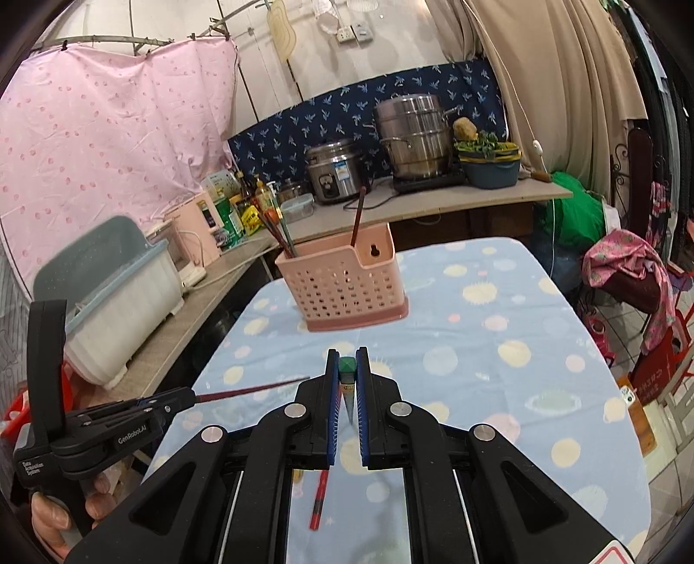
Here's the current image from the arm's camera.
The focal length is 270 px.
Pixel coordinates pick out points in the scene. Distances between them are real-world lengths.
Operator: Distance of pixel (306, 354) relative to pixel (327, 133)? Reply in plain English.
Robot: Just about 1163 millimeters.
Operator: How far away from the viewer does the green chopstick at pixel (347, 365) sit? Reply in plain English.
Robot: Roughly 112 millimeters.
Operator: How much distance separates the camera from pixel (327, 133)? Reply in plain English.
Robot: Depth: 1179 millimeters.
